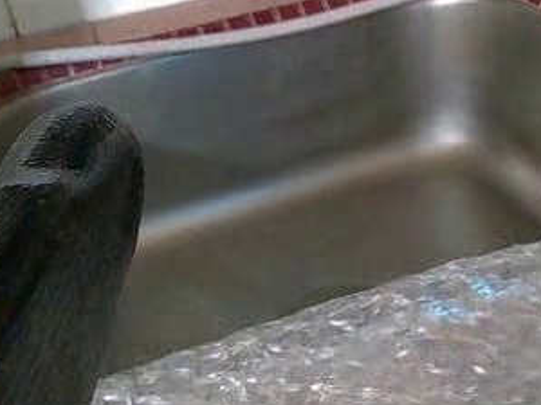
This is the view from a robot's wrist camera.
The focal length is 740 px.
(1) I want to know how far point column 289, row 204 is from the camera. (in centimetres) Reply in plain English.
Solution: The distance from the camera to point column 289, row 204 comes out to 56.5cm.
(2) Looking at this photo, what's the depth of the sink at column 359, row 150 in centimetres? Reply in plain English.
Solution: The depth of the sink at column 359, row 150 is 57.5cm.
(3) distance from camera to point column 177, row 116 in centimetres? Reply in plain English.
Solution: Point column 177, row 116 is at a depth of 52.1cm.
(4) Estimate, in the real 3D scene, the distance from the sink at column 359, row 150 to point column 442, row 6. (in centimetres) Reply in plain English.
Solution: Measured in 3D, the distance from the sink at column 359, row 150 to point column 442, row 6 is 13.0cm.
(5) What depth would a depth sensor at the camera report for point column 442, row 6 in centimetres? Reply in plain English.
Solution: In this image, the depth of point column 442, row 6 is roughly 51.6cm.
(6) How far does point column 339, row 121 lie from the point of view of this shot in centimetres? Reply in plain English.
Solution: The distance between the lens and point column 339, row 121 is 56.0cm.
